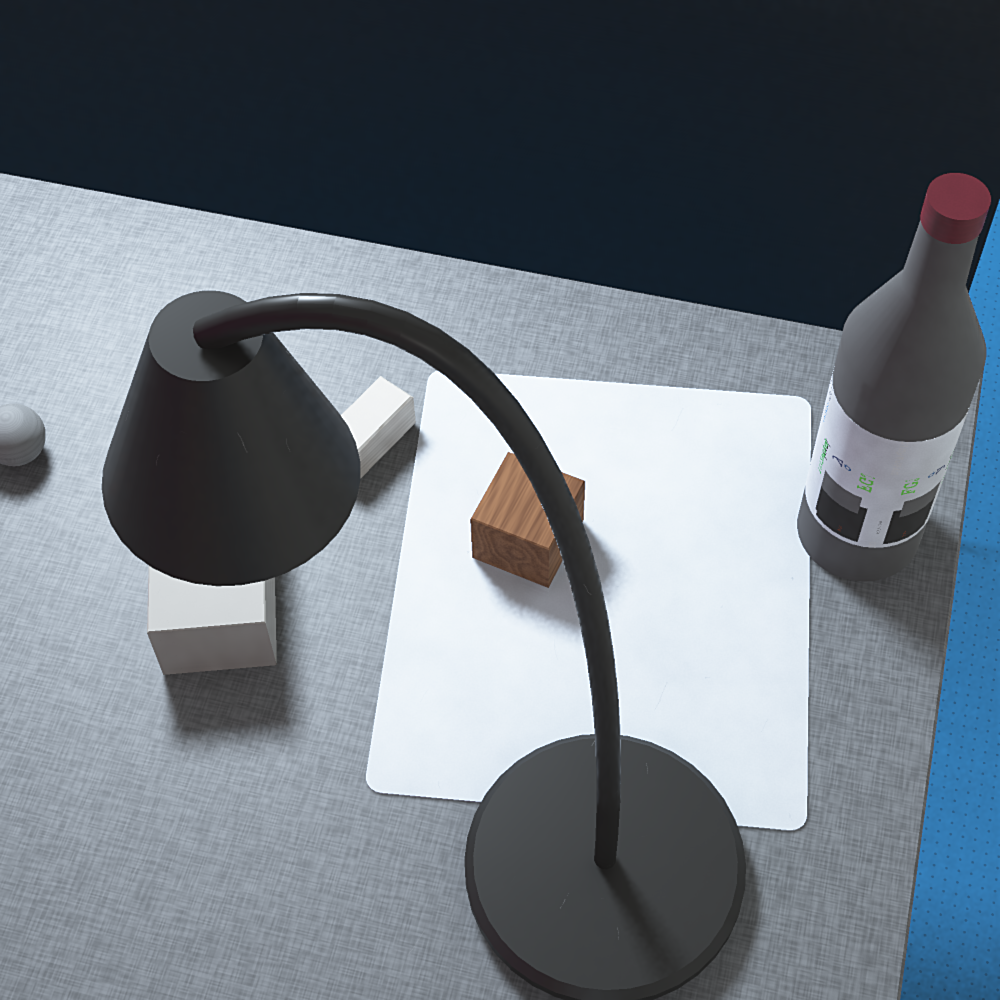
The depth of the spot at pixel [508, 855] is 95.4cm.
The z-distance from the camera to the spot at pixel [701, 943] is 92.6cm.
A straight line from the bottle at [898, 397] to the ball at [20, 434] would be 53.9cm long.
